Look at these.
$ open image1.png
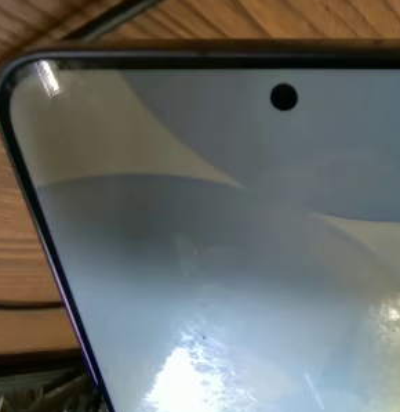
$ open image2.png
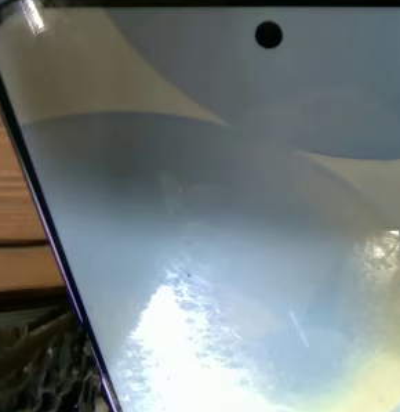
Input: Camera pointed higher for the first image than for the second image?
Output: yes
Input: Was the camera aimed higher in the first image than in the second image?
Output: yes
